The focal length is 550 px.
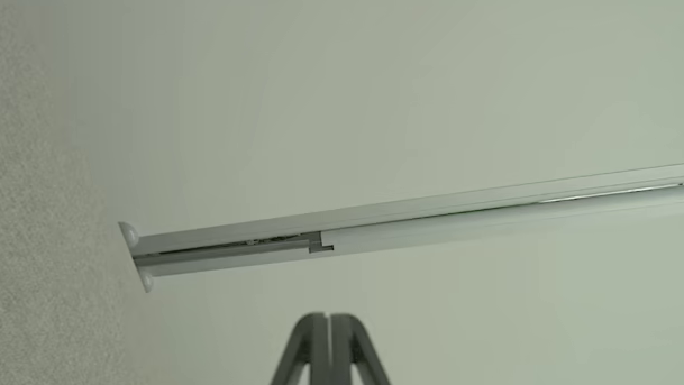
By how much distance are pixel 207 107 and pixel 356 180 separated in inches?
8.27

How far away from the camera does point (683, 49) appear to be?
0.716 metres

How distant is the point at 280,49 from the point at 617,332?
2.223 feet

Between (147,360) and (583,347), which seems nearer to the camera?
(147,360)

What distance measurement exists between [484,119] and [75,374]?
58.7 cm

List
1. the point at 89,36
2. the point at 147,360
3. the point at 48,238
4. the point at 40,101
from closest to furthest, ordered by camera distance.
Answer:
1. the point at 48,238
2. the point at 40,101
3. the point at 147,360
4. the point at 89,36

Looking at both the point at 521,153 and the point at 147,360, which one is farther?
the point at 521,153

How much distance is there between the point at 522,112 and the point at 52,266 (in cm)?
60.7

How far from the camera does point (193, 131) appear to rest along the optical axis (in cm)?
70.5

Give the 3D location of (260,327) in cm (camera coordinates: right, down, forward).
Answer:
(-12.4, 20.5, 81.6)

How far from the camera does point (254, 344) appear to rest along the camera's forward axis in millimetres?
825

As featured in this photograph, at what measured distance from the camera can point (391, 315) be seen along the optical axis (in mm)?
823

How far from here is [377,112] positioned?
2.346ft

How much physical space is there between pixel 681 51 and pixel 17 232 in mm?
766

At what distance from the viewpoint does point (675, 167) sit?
769 millimetres

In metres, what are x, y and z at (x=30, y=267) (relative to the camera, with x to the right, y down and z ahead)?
(-0.153, 0.036, 0.265)

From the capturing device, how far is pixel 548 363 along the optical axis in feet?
2.871

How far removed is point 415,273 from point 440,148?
0.186 m

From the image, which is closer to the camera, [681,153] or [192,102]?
[192,102]

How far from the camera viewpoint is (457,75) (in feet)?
2.319

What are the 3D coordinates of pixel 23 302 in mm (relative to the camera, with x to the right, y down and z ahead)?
(-149, 51, 249)

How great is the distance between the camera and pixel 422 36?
0.687 m

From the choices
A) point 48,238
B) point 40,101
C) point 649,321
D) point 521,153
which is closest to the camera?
point 48,238
